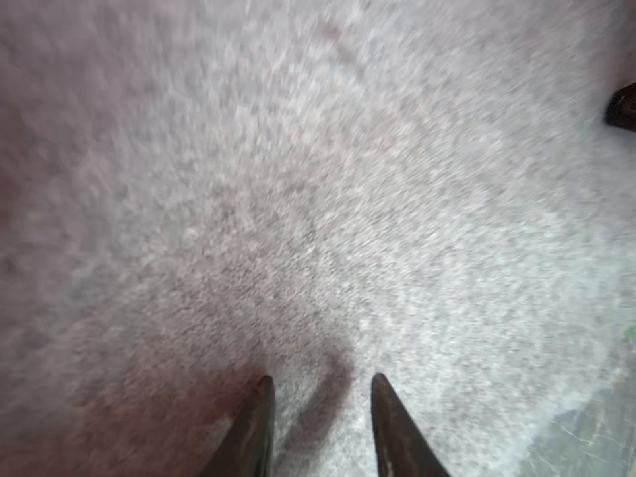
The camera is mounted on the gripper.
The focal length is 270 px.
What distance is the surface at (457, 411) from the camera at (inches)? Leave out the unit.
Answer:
5.2
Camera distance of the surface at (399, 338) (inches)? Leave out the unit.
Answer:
4.6
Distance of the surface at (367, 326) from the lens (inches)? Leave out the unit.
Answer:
4.4
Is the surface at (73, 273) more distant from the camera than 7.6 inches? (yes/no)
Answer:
no
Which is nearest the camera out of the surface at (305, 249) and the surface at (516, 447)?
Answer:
surface at (305, 249)
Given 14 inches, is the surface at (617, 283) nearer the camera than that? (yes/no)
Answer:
yes
